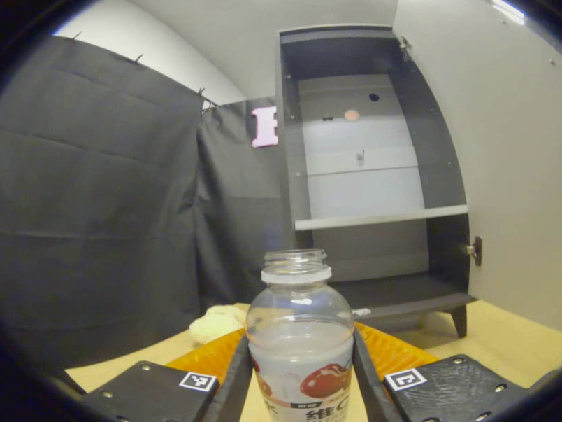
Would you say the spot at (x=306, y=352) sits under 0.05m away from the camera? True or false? false
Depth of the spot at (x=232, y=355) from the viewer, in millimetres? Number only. 106
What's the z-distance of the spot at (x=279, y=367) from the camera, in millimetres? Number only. 96
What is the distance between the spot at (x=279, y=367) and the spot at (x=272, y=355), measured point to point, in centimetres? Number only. 0.9
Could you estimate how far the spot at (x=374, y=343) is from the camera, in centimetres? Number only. 10.5
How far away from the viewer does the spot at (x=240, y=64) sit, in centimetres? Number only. 230.4
